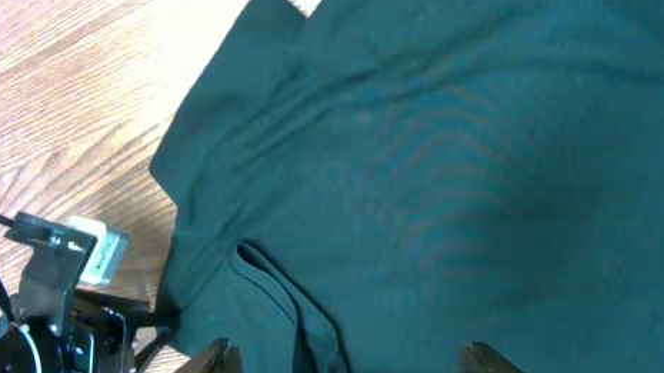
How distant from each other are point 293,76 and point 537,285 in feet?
0.760

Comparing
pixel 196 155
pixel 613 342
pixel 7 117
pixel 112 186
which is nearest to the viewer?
pixel 613 342

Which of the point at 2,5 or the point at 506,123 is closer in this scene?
the point at 506,123

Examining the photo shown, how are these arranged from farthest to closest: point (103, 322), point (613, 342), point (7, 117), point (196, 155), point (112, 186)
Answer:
1. point (7, 117)
2. point (112, 186)
3. point (196, 155)
4. point (103, 322)
5. point (613, 342)

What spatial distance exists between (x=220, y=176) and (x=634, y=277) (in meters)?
0.310

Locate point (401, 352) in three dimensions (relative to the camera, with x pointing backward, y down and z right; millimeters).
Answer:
(-347, 126, 53)

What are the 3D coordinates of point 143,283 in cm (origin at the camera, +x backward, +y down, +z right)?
(-42.5, 8.9, -17.1)

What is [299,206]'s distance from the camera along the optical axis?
1.195ft

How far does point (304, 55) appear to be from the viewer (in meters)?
0.350

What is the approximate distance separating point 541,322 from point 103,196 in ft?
1.256

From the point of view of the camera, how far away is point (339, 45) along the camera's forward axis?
0.340 meters

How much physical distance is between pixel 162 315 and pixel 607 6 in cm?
40.3

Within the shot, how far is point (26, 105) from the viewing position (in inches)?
17.75

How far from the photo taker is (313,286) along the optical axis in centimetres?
36.7

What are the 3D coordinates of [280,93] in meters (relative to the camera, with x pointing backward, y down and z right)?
(-0.360, -0.071, -0.039)

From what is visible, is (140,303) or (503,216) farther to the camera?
(140,303)

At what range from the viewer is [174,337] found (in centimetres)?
41.5

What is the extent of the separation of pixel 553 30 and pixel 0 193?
521mm

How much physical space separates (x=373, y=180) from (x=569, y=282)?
0.151 meters

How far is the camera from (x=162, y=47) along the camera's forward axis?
39.3 cm

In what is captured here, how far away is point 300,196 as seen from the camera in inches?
14.31

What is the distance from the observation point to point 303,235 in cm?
36.6

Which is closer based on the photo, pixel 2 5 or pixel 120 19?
pixel 120 19
